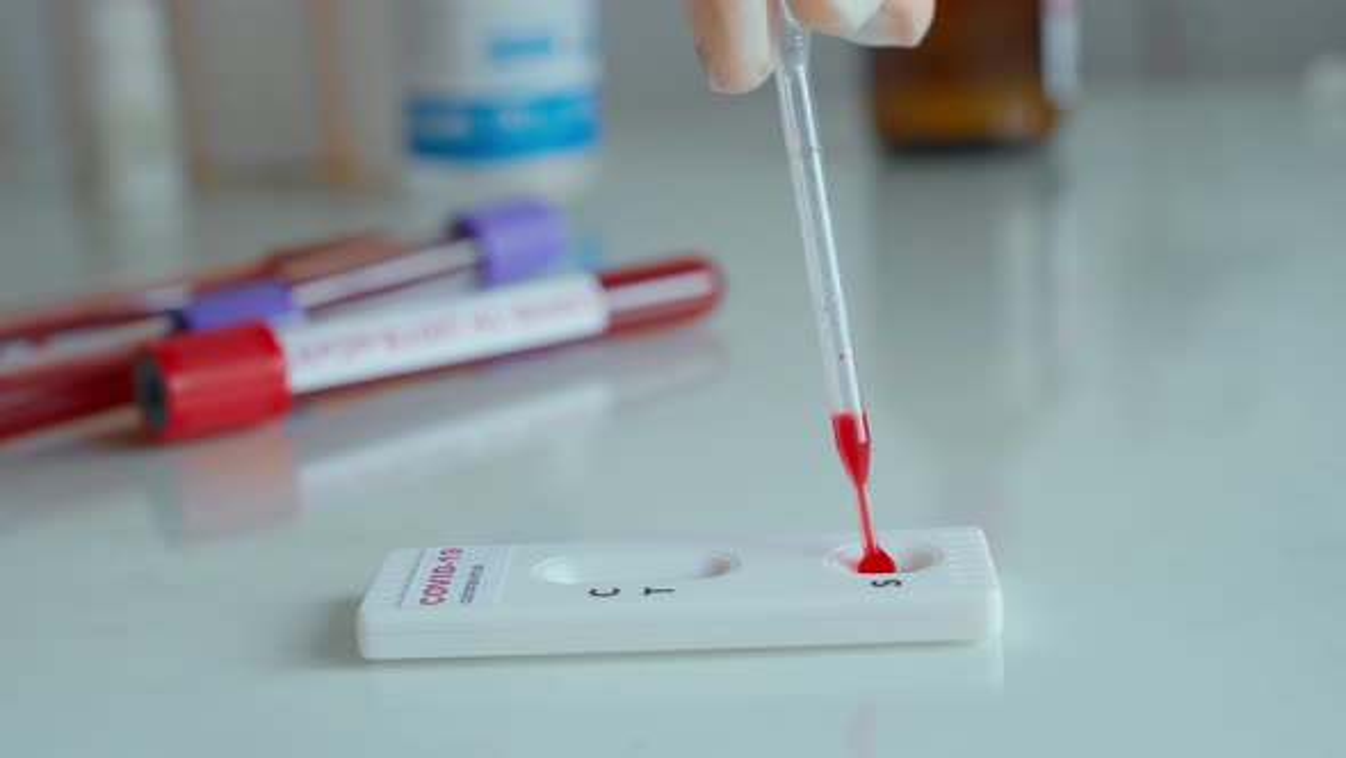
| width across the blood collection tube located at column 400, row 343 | 16mm. |
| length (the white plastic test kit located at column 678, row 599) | 71mm. |
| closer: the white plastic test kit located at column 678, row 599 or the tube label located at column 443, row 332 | The white plastic test kit. |
